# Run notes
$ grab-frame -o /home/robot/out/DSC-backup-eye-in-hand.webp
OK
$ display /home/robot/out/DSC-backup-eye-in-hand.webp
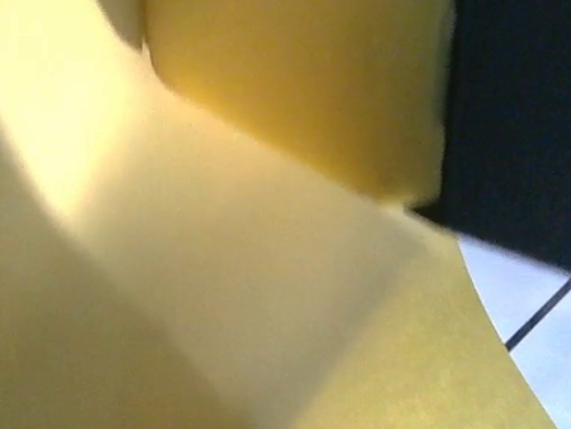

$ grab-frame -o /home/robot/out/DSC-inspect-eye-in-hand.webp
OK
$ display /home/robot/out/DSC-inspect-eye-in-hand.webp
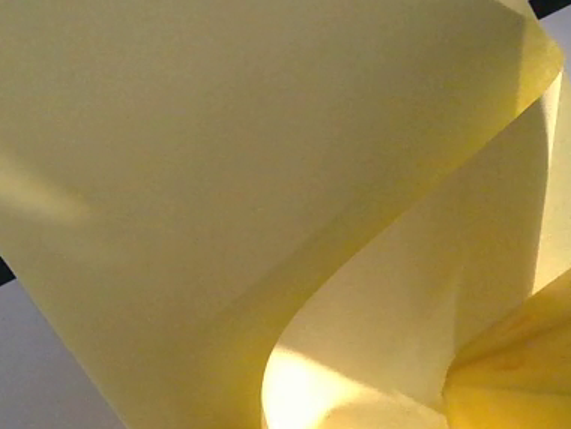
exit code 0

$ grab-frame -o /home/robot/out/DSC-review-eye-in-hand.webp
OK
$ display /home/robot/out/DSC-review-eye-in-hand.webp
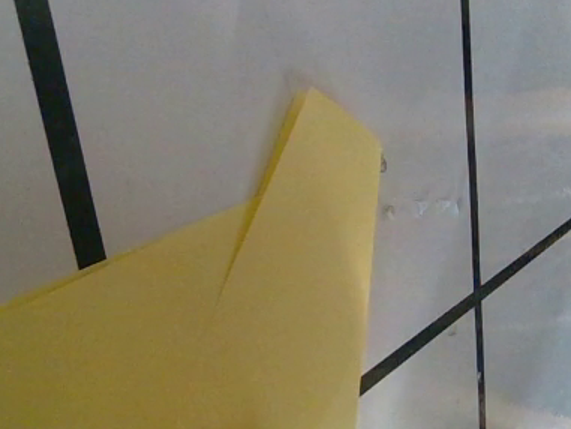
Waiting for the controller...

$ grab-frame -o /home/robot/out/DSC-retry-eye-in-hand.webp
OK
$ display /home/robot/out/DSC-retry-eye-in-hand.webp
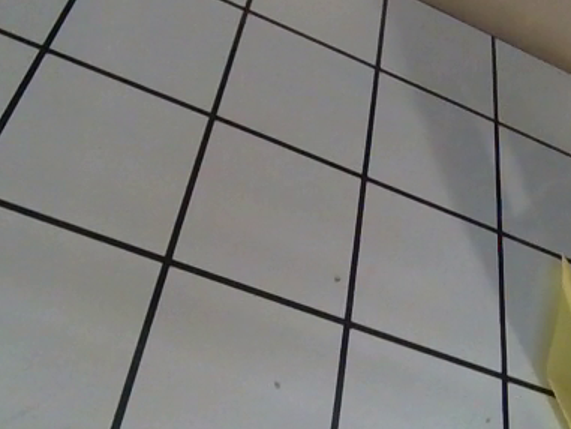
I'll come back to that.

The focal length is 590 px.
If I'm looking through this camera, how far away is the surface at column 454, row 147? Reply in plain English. Estimated at 41.8 cm.
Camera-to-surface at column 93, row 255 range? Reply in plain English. Approximately 27.6 cm.
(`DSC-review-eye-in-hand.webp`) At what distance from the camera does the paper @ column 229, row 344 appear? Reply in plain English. I'd estimate 8.8 cm.
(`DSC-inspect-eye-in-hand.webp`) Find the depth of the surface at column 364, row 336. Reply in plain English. 9.8 cm.
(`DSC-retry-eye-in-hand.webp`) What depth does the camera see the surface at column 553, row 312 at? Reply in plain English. 37.4 cm.
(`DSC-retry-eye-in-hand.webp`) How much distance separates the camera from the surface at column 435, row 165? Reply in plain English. 40.0 cm.
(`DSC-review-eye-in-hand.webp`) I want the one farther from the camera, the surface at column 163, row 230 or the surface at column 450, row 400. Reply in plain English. The surface at column 450, row 400 is deeper.
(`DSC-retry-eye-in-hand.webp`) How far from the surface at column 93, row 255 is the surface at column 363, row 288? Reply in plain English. Around 14.4 cm, point to point.
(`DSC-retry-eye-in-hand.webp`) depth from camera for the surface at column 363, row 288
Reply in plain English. 32.7 cm from the camera.
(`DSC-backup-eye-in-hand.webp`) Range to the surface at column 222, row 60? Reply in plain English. 6.4 cm.
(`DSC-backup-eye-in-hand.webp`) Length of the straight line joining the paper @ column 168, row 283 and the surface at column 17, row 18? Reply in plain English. Best guess: 3.6 cm.
